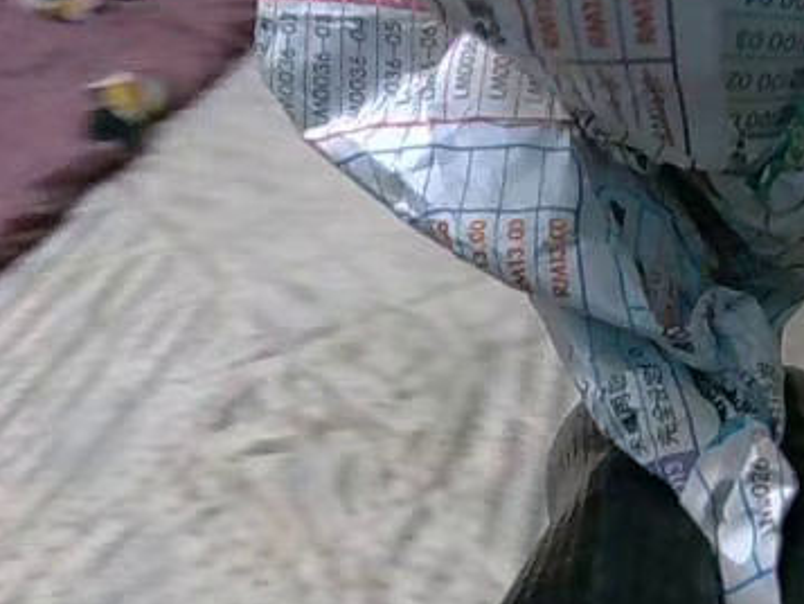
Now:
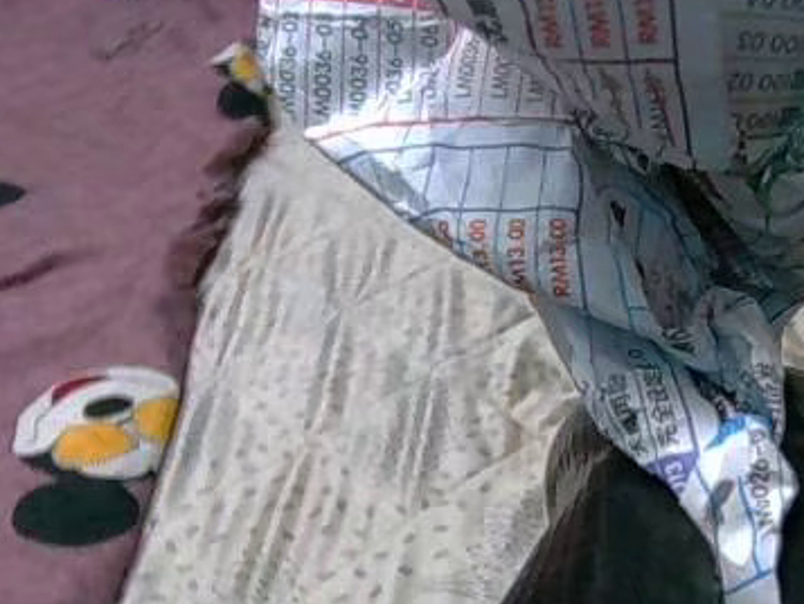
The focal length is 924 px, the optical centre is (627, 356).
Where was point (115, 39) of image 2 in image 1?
[27, 60]
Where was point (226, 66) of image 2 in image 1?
[99, 92]
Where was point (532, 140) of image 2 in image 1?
moved
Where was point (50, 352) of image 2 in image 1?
out of view
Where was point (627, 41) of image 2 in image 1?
moved
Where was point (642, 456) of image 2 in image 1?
moved
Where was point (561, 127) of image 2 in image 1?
moved
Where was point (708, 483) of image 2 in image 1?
moved
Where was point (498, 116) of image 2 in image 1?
moved
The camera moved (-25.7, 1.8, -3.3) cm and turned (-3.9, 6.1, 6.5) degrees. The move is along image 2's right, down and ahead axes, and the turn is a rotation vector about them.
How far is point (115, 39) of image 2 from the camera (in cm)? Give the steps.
Same point in image 1: (27, 60)
Lens distortion: small
Corrected for the turn = (27, 60) rotated by (3.9, -6.1, -6.5) degrees = (-178, 45)
Parallax in x = -178 - 115 = -293 px
Pixels from centre = -178 - 627 = -805 px
Depth = (focal length · move right - pixels from centre · move ahead) / parallax = (924 · (-25.7) - (-805) · (-3.3)) / (-293) = (-23746.8 - 2656.5) / (-293) = -26403.3 / (-293) = 90.1 cm
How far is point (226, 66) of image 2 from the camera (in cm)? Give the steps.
Same point in image 1: (99, 92)
Lens distortion: small
Corrected for the turn = (99, 92) rotated by (3.9, -6.1, -6.5) degrees = (-87, 74)
Parallax in x = -87 - 226 = -313 px
Pixels from centre = -87 - 627 = -714 px
Depth = (focal length · move right - pixels from centre · move ahead) / parallax = (924 · (-25.7) - (-714) · (-3.3)) / (-313) = (-23746.8 - 2356.2) / (-313) = -26103 / (-313) = 83.4 cm
